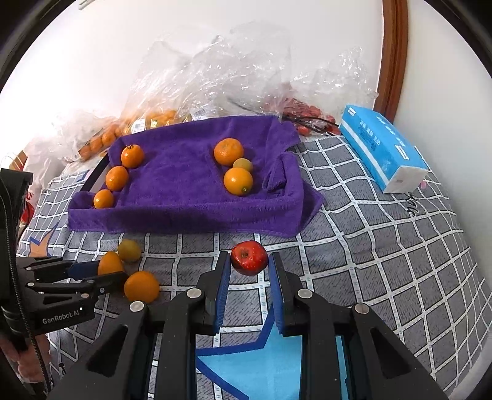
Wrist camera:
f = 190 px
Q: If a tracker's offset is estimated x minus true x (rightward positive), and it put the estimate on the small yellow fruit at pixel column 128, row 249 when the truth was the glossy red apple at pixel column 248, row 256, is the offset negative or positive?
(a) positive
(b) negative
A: b
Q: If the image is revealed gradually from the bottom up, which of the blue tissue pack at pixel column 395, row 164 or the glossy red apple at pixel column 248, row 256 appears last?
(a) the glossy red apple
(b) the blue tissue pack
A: b
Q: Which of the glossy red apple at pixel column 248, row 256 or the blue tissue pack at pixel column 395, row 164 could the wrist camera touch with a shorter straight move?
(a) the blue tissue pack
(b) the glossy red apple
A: b
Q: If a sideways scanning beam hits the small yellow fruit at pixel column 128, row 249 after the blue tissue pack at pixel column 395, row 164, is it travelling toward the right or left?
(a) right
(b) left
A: b
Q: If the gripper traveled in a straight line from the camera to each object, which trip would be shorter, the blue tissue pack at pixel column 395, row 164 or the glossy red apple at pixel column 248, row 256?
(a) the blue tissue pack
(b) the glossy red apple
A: b
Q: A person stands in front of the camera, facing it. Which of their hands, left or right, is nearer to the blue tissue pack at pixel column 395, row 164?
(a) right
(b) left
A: b
